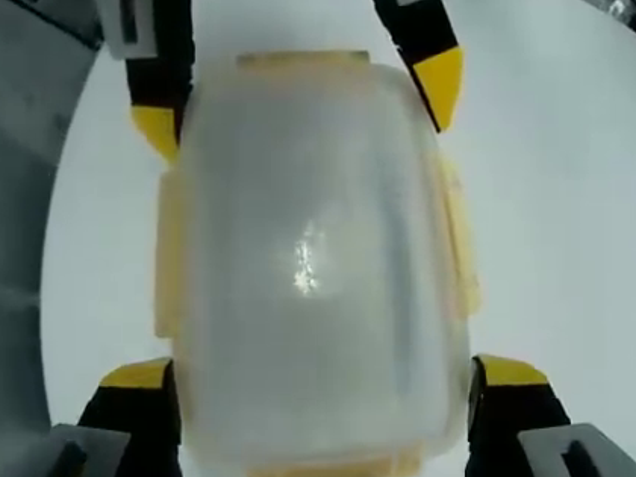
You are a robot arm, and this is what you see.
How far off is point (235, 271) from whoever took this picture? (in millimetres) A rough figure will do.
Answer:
124
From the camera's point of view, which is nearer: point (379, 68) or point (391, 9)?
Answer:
point (391, 9)
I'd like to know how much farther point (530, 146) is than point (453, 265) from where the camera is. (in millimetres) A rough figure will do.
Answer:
91
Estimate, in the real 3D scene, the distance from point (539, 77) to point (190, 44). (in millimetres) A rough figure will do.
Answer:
314
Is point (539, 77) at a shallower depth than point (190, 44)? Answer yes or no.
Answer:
No.
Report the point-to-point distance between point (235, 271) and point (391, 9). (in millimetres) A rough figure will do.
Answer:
111
